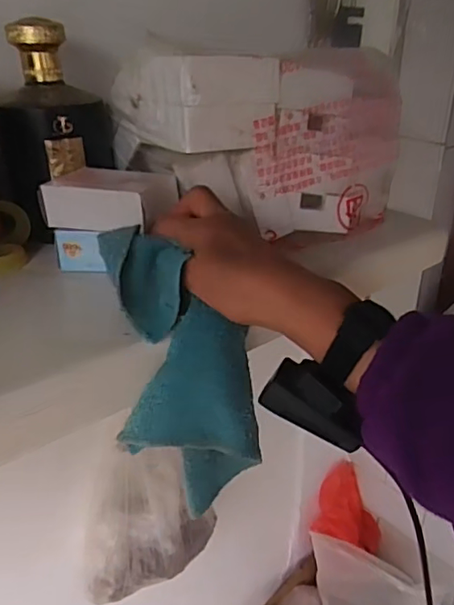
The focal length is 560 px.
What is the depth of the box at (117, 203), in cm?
46.9
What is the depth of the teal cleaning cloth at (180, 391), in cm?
38.7
